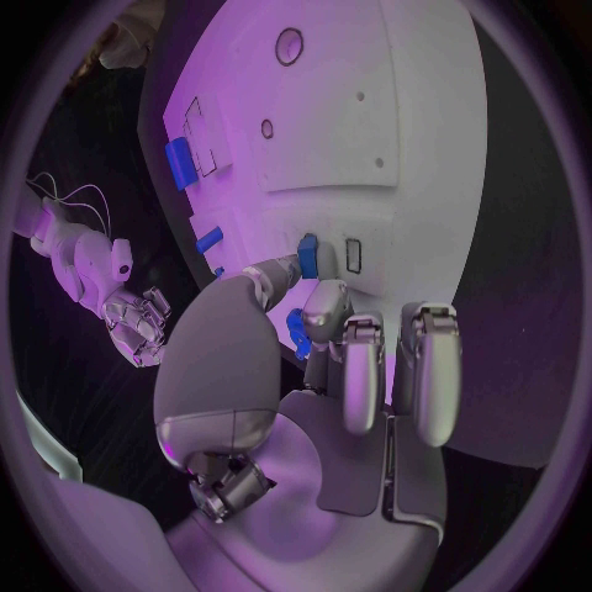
Q1. What distance is the task board at (418, 137) from the camera at? [cm] Just the number.
A1. 6.2

Q2. What distance is the spot at (392, 156) from the camera at? [cm] Just the number.
A2. 7.5

Q3. What distance is the spot at (380, 259) from the camera at? [cm] Just the number.
A3. 11.7

Q4. What distance is the spot at (295, 153) from the camera at? [cm] Just the number.
A4. 10.5

Q5. What distance is the spot at (398, 139) from the camera at? [cm] Just the number.
A5. 6.8

Q6. What distance is the spot at (438, 242) from the camera at? [cm] Just the number.
A6. 8.5

